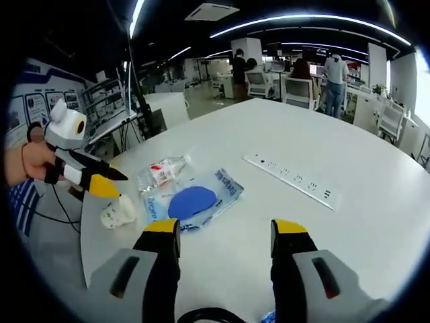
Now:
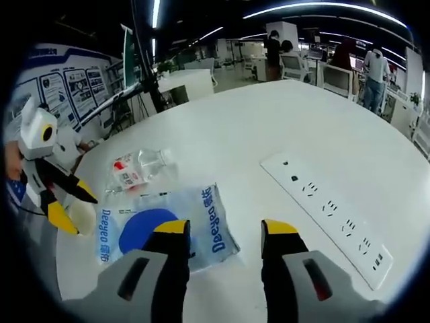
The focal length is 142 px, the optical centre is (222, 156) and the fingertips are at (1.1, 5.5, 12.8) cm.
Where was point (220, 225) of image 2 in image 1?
[231, 182]
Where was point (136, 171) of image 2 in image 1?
[170, 169]
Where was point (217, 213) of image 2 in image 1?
[228, 179]
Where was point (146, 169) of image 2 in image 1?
[176, 168]
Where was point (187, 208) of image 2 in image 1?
[210, 182]
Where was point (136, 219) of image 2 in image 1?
[178, 196]
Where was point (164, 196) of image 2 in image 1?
[193, 180]
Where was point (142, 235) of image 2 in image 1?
[188, 202]
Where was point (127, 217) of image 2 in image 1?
[169, 198]
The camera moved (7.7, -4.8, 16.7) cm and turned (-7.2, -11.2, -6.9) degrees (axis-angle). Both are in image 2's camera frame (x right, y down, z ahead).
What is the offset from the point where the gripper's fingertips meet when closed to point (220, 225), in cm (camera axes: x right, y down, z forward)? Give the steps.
Match in image 1: (231, 182)
Lens distortion: too large to triangulate
Depth ≈ 13.7 cm
Right of the camera ≈ -0.2 cm
Down from the camera ≈ 7.3 cm
From the fingertips = (right, down, depth) - fingertips = (-0.2, 7.3, 13.7) - (1.1, 5.5, 12.8) = (-1.3, 1.8, 0.9) cm
Is that point where the fingertips would close? maybe
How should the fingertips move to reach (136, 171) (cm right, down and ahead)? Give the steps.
Match in image 1: (170, 169)
Lens distortion: too large to triangulate
Depth ≈ 20.3 cm
Right of the camera ≈ -14.2 cm
Down from the camera ≈ 2.5 cm
From the fingertips = (right, down, depth) - fingertips = (-14.2, 2.5, 20.3) - (1.1, 5.5, 12.8) = (-15.3, -3.0, 7.5) cm
Is that point where the fingertips would close? no
